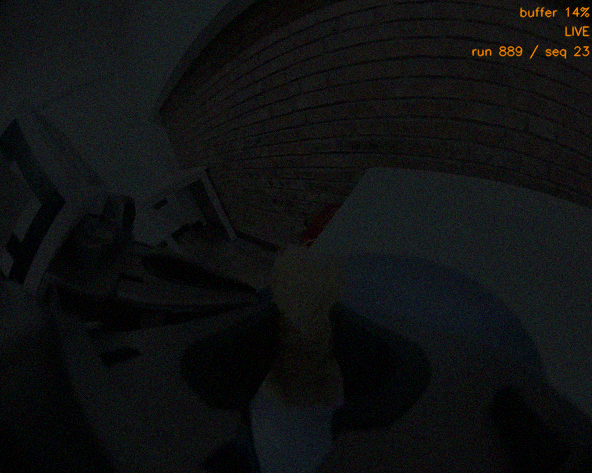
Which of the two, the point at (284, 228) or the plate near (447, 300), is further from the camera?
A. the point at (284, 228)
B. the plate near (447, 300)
A.
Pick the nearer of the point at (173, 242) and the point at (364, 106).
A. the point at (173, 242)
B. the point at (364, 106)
B.
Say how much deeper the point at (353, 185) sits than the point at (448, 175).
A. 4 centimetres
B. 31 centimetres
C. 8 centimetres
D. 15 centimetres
B.
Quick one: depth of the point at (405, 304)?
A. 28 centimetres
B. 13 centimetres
B.
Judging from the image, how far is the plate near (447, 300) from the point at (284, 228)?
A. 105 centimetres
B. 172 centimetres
A.
